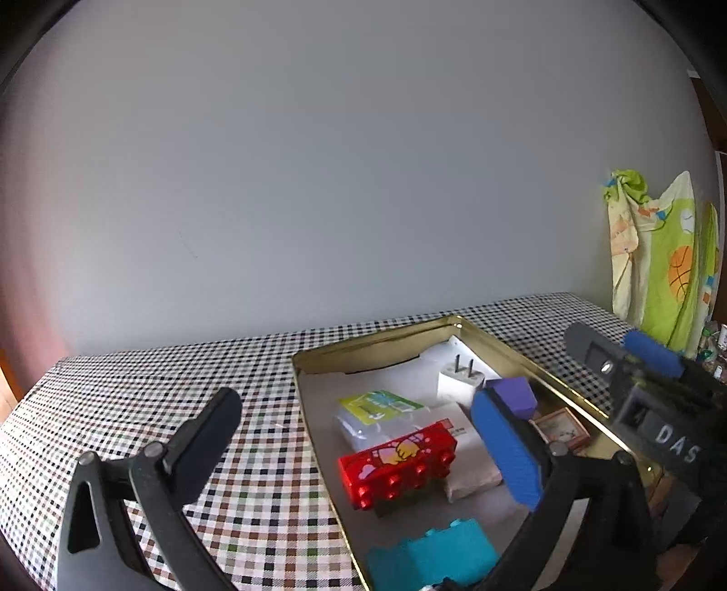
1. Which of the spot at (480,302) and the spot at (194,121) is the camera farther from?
the spot at (480,302)
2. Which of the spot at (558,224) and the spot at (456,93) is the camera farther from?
the spot at (558,224)
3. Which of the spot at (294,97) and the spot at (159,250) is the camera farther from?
the spot at (159,250)
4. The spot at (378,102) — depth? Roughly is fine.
approx. 30cm
